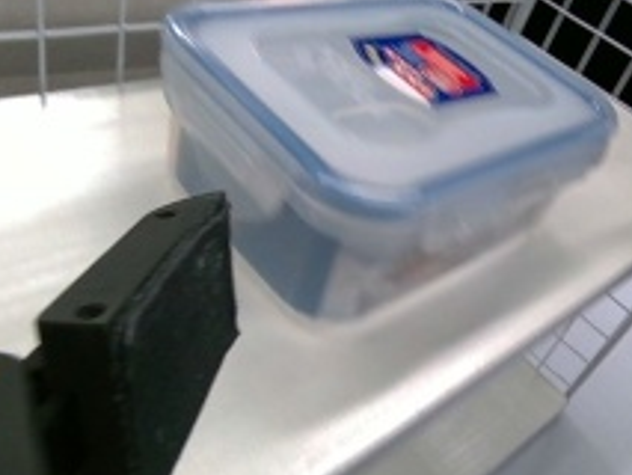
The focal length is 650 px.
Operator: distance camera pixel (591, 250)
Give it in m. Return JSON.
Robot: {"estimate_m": 0.223}
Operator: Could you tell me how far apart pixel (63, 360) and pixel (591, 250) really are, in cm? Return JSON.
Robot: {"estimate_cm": 19.7}
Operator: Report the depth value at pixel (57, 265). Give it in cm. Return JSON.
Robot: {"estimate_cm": 18.1}
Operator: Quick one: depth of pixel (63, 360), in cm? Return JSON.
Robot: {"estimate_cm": 7.1}
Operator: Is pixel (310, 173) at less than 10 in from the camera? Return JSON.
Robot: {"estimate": true}
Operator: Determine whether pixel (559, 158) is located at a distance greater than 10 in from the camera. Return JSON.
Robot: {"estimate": false}
